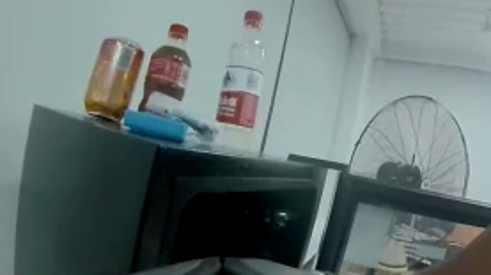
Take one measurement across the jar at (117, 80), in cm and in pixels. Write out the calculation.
Actual size ≈ 6.2 cm
Opposite edges: (93, 72), (135, 86)
Size in pixels = √((135 − 93)² + (86 − 72)²) = 44 px
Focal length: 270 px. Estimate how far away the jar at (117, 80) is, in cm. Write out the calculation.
Distance from the camera = focal length × actual size / size in pixels = 270 × 6.2 / 44 = 38.0 cm
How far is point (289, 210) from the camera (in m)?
0.441
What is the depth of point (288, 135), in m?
1.845
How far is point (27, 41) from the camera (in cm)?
55.3
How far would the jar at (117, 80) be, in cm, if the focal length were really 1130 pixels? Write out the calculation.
Distance from the camera = focal length × actual size / size in pixels = 1130 × 6.2 / 44 = 159.2 cm
